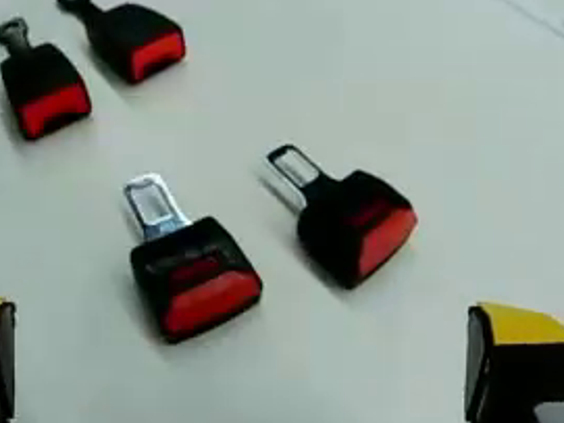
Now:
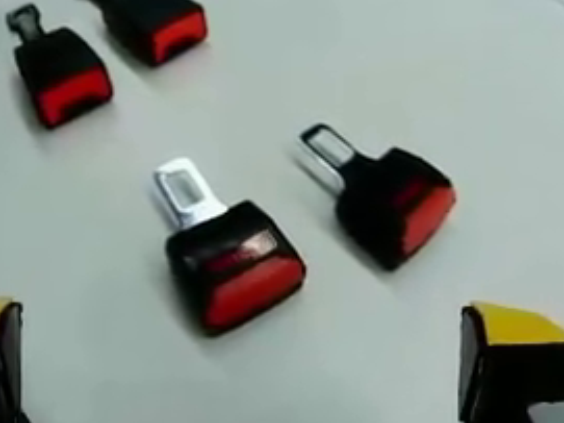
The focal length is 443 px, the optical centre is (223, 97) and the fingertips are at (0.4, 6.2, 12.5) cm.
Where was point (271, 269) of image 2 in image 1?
[228, 283]
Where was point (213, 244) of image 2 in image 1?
[176, 256]
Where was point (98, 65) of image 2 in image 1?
[78, 81]
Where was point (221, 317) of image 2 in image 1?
[178, 327]
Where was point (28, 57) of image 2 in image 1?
[12, 70]
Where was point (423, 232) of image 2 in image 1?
[381, 253]
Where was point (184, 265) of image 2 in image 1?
[147, 276]
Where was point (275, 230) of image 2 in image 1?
[234, 246]
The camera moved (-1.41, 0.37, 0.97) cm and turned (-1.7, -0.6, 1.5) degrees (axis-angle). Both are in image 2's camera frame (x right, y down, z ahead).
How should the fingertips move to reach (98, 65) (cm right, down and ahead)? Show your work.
Same point in image 1: (78, 81)
Lens distortion: too large to triangulate
Depth ≈ 26.4 cm
Right of the camera ≈ -7.6 cm
Down from the camera ≈ -1.9 cm
From the fingertips = (right, down, depth) − fingertips = (-7.6, -1.9, 26.4) − (0.4, 6.2, 12.5) = (-8.0, -8.1, 13.9) cm
If I closed now, would that point be between the fingertips? no
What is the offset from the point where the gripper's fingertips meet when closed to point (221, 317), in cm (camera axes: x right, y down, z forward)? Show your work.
Same point in image 1: (178, 327)
Lens distortion: too large to triangulate
Depth ≈ 16.9 cm
Right of the camera ≈ -0.1 cm
Down from the camera ≈ 9.2 cm
From the fingertips = (right, down, depth) − fingertips = (-0.1, 9.2, 16.9) − (0.4, 6.2, 12.5) = (-0.5, 3.0, 4.4) cm
If I closed now, would that point be between the fingertips? no
